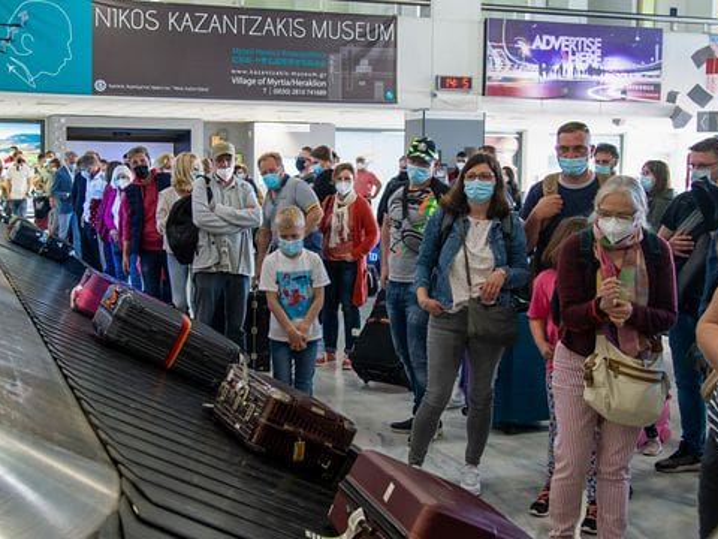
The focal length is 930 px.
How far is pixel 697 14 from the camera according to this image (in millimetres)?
18126

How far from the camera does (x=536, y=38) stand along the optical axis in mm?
15031

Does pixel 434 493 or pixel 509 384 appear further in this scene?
pixel 509 384

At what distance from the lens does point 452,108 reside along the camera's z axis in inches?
586

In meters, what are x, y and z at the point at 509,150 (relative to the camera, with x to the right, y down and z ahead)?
(3.16, -2.50, 19.49)

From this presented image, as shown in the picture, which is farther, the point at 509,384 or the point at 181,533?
the point at 509,384

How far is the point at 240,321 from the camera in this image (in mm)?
6360

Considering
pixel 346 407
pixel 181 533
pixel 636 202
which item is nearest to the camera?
pixel 181 533

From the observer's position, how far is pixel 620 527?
131 inches

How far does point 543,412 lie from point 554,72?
10.8 metres

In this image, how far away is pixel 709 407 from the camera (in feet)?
8.20

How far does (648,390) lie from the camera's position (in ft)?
10.2

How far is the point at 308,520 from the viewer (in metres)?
3.34

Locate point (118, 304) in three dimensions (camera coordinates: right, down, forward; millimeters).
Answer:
(-1221, 179, 4817)

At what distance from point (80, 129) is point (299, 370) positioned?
14.6 m

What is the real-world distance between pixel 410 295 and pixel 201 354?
132cm

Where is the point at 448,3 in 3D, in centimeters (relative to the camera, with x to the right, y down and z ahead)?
(143, -426, 1488)

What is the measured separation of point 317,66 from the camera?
14.2 meters

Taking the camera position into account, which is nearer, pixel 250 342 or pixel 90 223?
pixel 250 342

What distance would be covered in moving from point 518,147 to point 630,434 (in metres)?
16.8

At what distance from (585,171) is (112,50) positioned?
10390 millimetres

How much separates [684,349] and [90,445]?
3.38 meters

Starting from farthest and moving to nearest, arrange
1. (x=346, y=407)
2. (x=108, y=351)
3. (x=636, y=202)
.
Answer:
(x=346, y=407) > (x=108, y=351) > (x=636, y=202)
